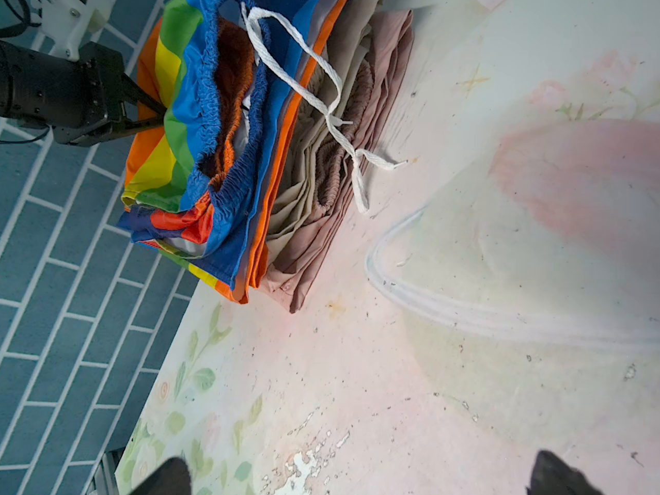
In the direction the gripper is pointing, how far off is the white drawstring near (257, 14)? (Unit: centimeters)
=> About 26.4 cm.
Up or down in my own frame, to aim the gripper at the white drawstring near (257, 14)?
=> Up.
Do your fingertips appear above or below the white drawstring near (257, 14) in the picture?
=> Below.
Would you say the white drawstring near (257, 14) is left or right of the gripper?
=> Left.
